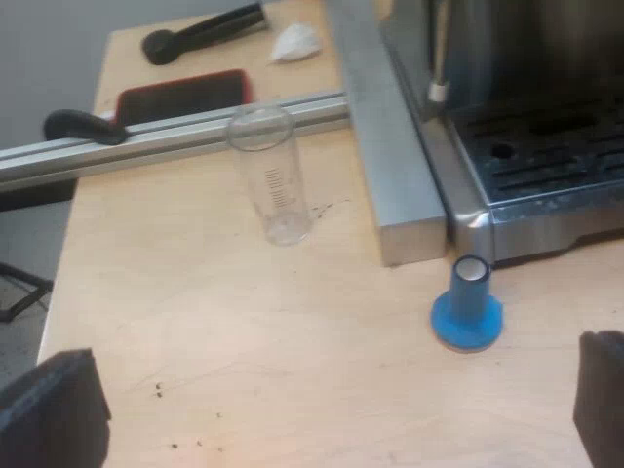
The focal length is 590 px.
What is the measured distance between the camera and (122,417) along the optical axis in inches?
16.75

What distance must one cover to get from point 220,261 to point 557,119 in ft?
0.994

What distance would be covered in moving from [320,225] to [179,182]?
15.7 cm

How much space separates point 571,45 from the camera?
0.475 metres

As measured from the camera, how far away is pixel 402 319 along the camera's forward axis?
44.7 centimetres

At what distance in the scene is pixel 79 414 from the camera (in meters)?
0.106

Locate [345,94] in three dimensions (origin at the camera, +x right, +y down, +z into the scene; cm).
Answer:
(2.4, -14.7, 56.1)

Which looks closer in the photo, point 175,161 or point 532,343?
point 532,343

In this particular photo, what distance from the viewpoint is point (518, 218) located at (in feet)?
1.402

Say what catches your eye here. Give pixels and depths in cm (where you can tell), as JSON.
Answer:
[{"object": "aluminium rail", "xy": [145, 136], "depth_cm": 59.4}, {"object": "blue tamper", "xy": [468, 315], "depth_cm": 40.4}, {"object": "wooden table", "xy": [244, 370], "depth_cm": 43.6}, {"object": "grey metal block", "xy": [386, 146], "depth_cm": 49.8}, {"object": "clear measuring glass", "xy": [270, 175]}]

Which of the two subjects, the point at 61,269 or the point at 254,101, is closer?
the point at 61,269

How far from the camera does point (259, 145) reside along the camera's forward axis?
18.59 inches

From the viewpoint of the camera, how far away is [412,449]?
0.383 m

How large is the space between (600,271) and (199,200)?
0.351 meters

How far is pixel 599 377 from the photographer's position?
0.113 metres

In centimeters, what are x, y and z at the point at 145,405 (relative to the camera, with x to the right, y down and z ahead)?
(-12.6, 11.3, 42.9)

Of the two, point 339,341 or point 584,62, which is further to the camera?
point 584,62

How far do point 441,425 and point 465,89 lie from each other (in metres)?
0.270
